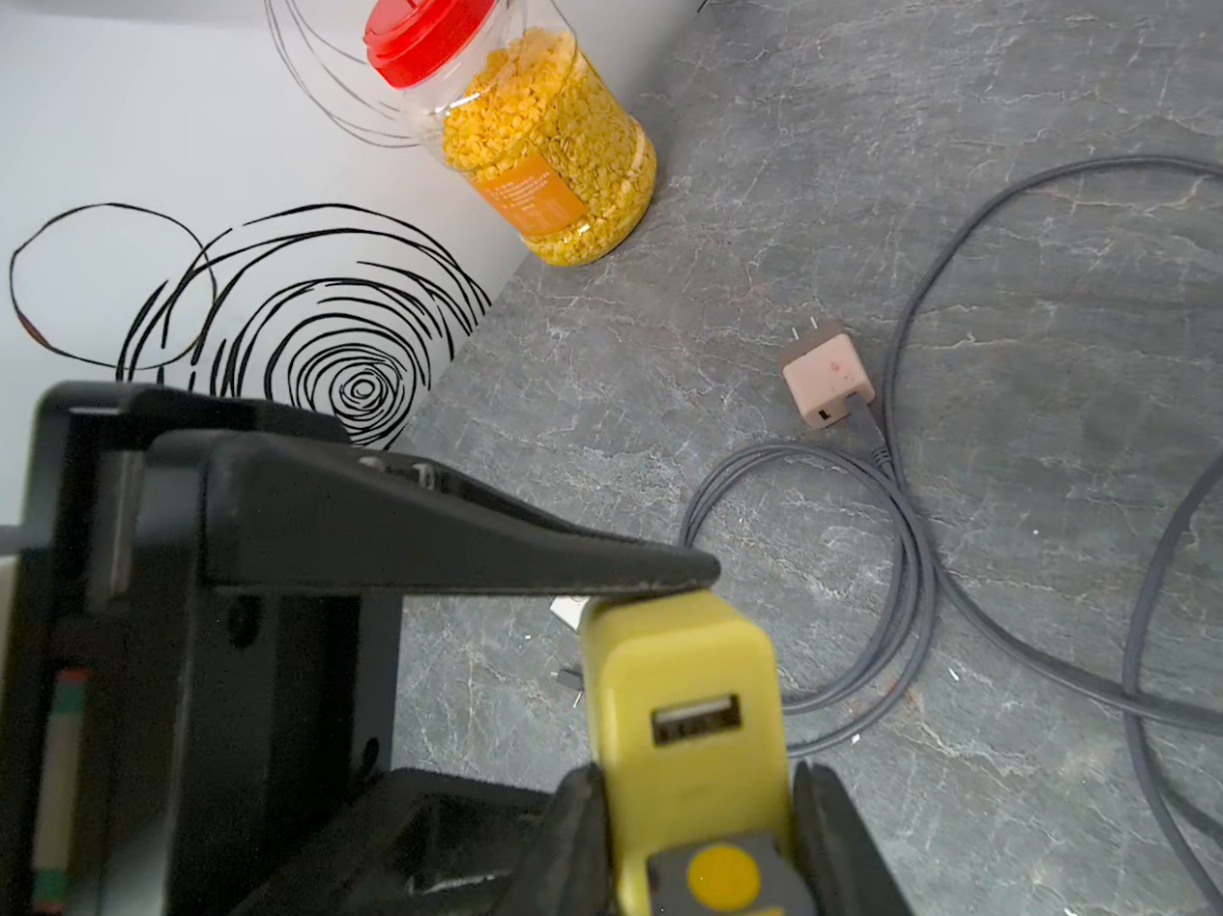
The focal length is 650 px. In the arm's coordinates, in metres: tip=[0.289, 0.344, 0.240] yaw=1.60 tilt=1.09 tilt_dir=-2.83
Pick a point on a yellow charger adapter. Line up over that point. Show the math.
Yellow charger adapter: pixel (685, 707)
Going straight down, the gripper lands at: (703, 800)
Error right in the image ≈ 0.005 m, ignoring height (the point only appears left of the landing spot because of the viewpoint)
Error up in the image ≈ 0.010 m
Image right, in the arm's axes = (cos(yaw), sin(yaw)) = (cos(1.60), sin(1.60)) = (-0.029, 1.000)
Image up, in the arm's axes = (-sin(yaw), cos(yaw)) = (-1.000, -0.029)
Move = error right · image right + error up · image up = 0.005 · (-0.029, 1.000) + 0.010 · (-1.000, -0.029) = (-0.010, 0.005) m
Goal = tip + move = (0.289, 0.344) + (-0.010, 0.005) = (0.279, 0.349) m
Length of the move = √((-0.010)² + 0.005²) = 0.011 m
Lined up before moving (within 0.02 m)? 0.011 < 0.02, so yes
